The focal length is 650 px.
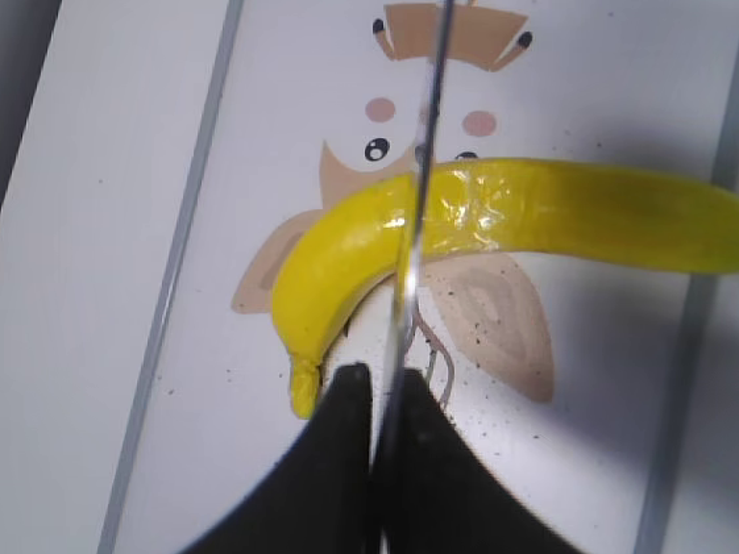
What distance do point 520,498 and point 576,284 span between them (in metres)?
0.081

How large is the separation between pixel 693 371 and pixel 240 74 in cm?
23.2

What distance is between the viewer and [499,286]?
25.2 cm

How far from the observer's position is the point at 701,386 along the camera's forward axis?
233mm

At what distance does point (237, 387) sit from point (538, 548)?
23.7 centimetres

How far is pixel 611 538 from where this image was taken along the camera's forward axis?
235 mm

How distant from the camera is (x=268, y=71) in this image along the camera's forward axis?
0.992 feet

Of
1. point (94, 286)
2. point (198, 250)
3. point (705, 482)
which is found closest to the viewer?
point (705, 482)

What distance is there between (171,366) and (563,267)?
181 millimetres

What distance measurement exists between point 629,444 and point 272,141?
193 mm

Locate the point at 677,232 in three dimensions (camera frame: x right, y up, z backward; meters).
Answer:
(0.096, 0.014, -0.204)

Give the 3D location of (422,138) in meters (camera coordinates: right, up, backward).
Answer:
(0.022, 0.058, -0.270)

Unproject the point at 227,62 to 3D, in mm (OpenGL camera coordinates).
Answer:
(-69, 105, -311)

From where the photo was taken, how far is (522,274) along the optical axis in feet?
0.820

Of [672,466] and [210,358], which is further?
[210,358]

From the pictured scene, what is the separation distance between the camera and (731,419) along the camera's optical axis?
230 millimetres

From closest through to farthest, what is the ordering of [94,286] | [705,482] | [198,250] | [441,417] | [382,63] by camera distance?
[441,417]
[705,482]
[382,63]
[198,250]
[94,286]

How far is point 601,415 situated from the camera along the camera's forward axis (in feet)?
0.781

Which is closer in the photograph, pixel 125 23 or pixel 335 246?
pixel 335 246

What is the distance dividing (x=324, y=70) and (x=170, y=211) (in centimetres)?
10.3

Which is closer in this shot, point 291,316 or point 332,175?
point 291,316

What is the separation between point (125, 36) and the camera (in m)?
0.338

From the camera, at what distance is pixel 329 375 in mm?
273
